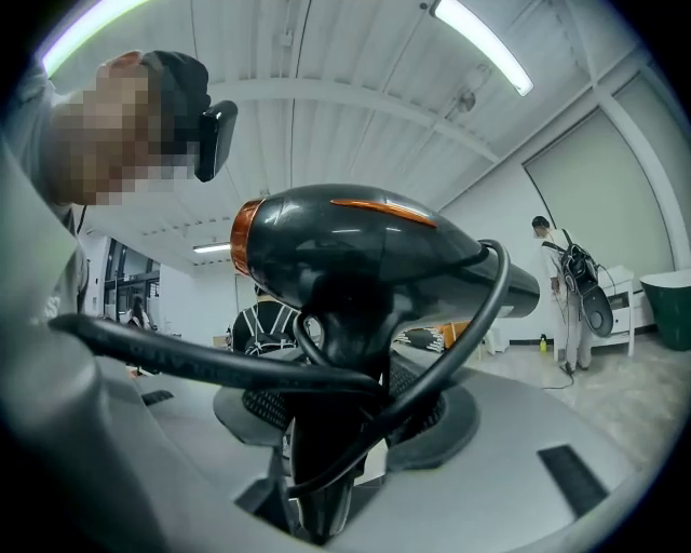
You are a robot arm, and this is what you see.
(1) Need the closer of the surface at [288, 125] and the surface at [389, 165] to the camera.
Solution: The surface at [288, 125]
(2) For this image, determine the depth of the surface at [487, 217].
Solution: Approx. 7 feet
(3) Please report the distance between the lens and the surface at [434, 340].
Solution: Approx. 9 feet
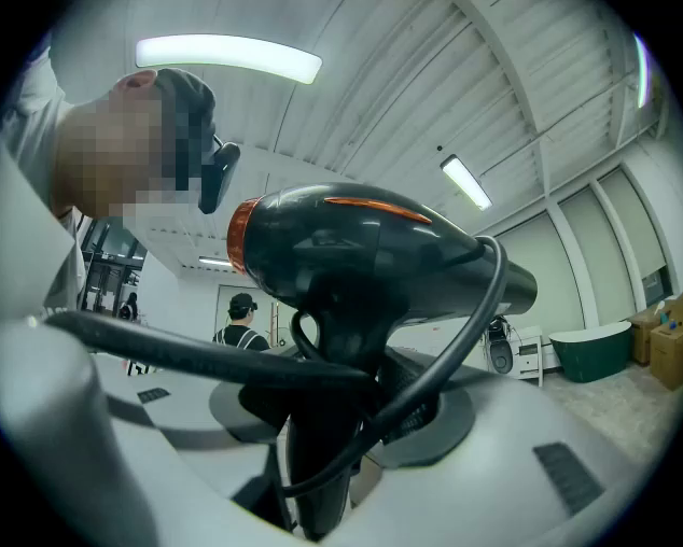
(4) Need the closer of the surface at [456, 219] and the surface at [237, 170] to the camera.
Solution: The surface at [237, 170]
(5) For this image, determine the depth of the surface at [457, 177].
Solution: Approx. 4 feet
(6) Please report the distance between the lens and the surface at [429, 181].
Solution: Approx. 6 feet
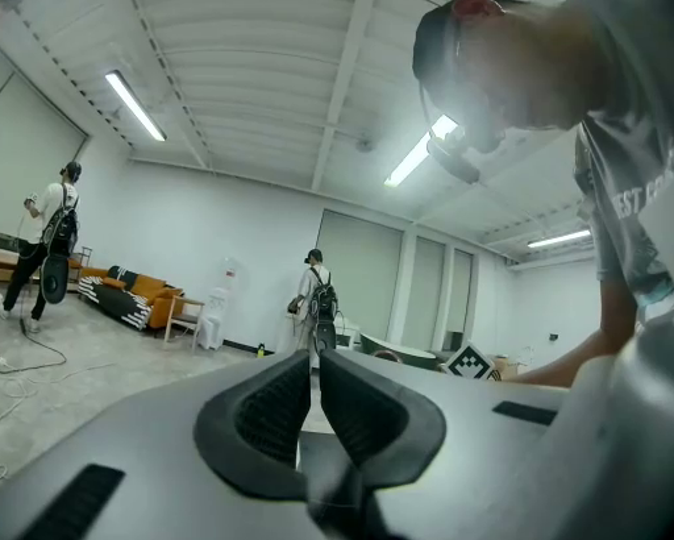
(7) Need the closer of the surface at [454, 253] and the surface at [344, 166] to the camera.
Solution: The surface at [344, 166]
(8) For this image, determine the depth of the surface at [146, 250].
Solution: Approx. 8 feet
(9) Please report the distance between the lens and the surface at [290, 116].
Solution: Approx. 6 feet
